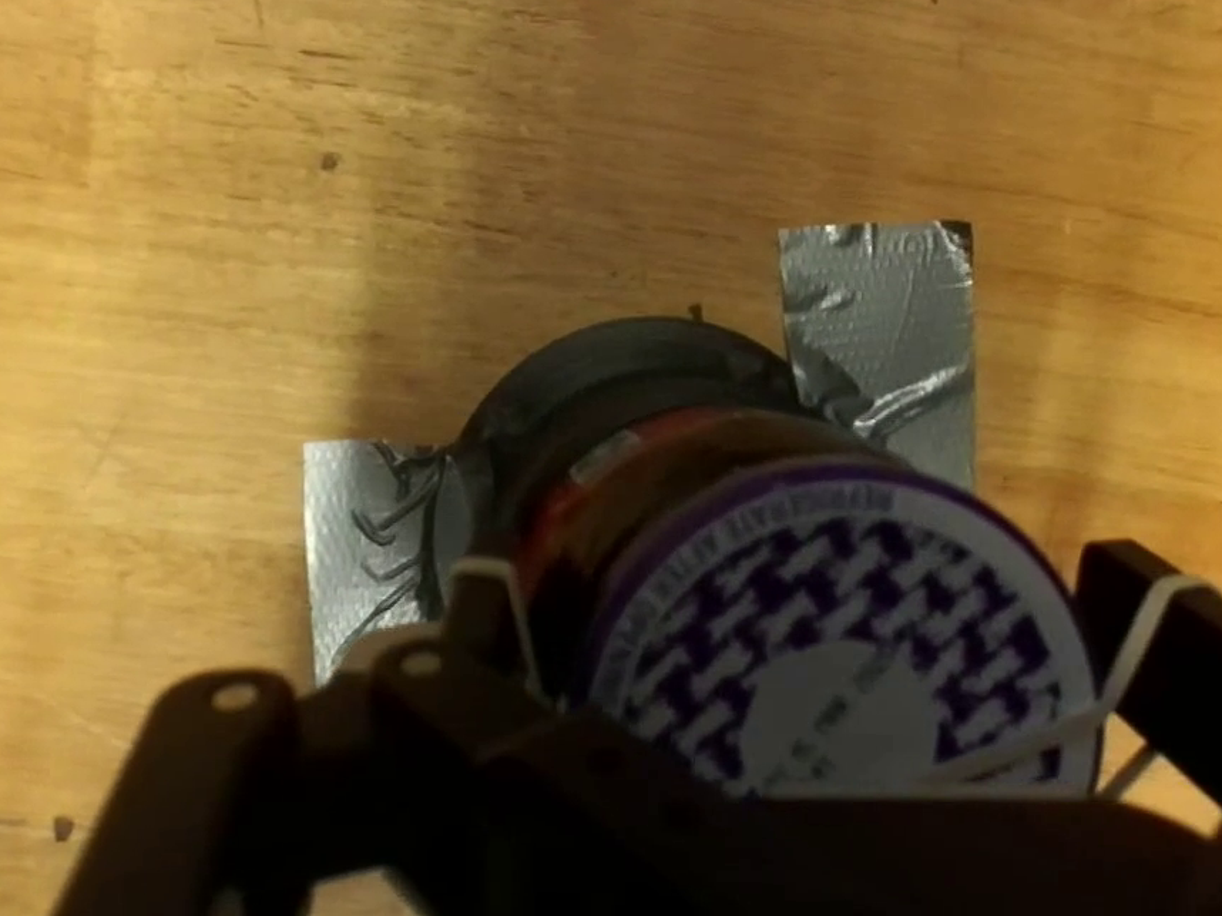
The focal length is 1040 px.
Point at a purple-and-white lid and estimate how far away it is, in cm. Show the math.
Pixel: (833, 633)
Endpoints: (593, 627), (1076, 627)
Span in the image = 1076 - 593 = 483 px
Physical span ~ 6.2 cm
Depth = focal length * physical span / span in the image = 1040 * 6.2 / 483 = 13.3 cm
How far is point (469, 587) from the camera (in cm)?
13.4
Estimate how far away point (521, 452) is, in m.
0.229
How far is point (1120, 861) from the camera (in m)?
0.088
